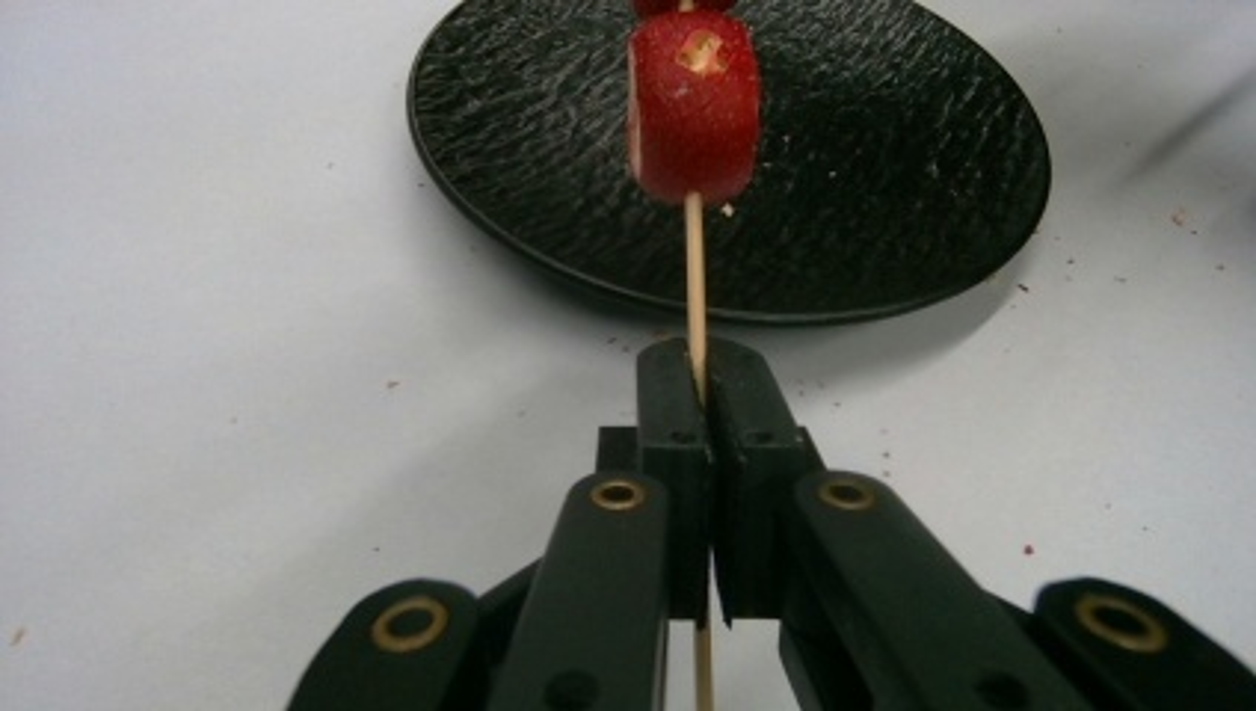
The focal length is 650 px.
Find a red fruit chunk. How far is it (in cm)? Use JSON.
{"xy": [691, 51], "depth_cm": 9.6}
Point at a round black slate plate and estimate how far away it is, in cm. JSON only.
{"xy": [893, 202], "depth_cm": 20.0}
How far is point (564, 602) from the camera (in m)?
0.056
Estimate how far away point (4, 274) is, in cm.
17.8
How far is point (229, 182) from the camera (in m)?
0.205
